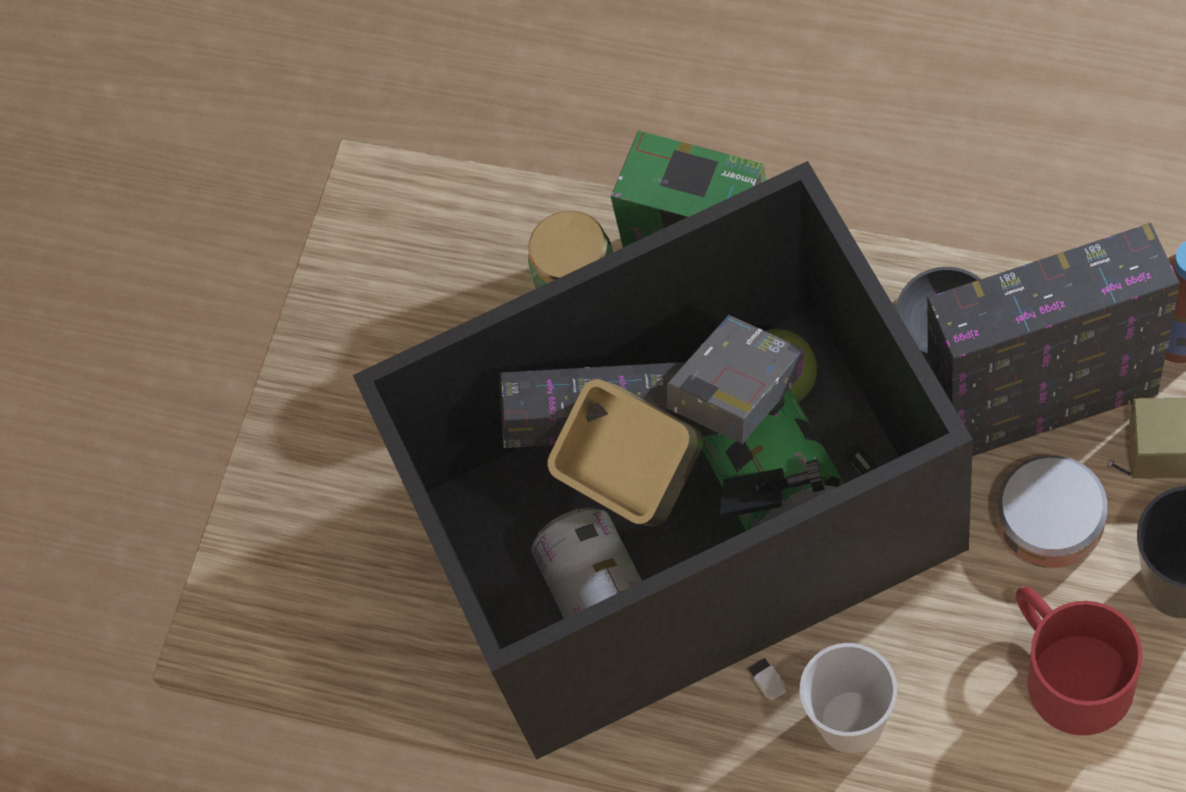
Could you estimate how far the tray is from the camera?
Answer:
The camera is 186 centimeters from the tray.
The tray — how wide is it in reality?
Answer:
10 centimeters
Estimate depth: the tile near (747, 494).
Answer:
187 centimeters.
